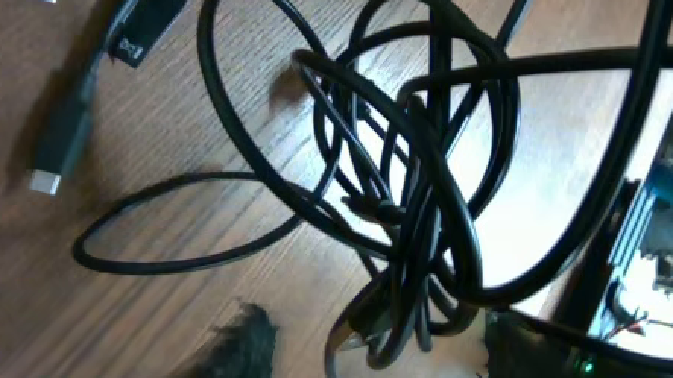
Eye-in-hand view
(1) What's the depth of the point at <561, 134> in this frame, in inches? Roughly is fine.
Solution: About 15 inches.
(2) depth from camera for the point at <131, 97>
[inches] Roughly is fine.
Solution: About 7 inches.
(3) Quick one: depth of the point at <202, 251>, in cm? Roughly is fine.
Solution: About 21 centimetres.
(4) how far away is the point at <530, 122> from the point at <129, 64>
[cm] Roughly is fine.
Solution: About 28 centimetres.
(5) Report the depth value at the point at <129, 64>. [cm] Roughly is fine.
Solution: About 18 centimetres.
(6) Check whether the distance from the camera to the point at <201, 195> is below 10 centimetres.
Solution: No.
